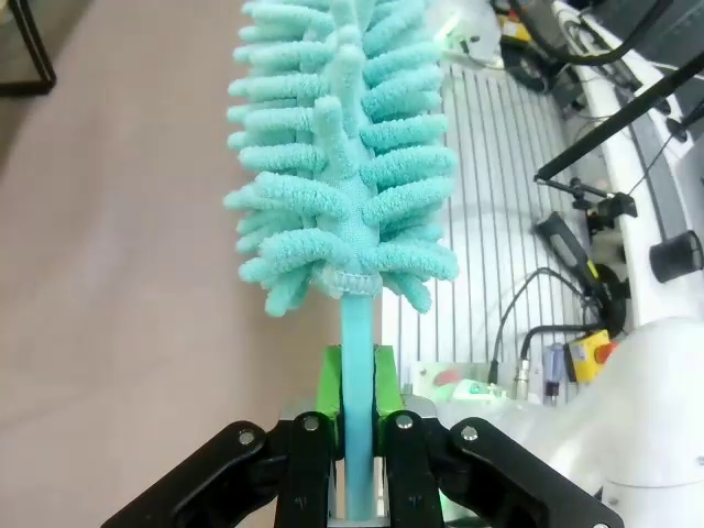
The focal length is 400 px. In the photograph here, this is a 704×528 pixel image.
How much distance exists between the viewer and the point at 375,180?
0.117 m

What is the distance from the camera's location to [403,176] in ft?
0.381

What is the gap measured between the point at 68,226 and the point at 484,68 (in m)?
0.808

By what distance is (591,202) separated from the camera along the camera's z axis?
0.694 metres

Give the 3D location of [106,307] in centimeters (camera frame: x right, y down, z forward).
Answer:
(-23.4, 3.5, 32.7)

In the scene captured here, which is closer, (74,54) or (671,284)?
(74,54)

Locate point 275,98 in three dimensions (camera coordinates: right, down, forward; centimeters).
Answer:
(-2.5, -5.5, 11.8)

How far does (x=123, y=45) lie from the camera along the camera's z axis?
39.5 centimetres

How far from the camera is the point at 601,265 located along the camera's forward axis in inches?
26.43

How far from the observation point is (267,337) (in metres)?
0.369

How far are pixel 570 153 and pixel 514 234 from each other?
19.4cm

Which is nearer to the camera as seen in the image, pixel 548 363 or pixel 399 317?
pixel 399 317

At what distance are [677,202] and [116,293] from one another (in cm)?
108.0

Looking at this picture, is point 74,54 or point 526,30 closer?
point 74,54

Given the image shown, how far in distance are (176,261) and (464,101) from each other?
0.620 metres

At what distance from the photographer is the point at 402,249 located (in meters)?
0.117

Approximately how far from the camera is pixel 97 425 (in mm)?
297
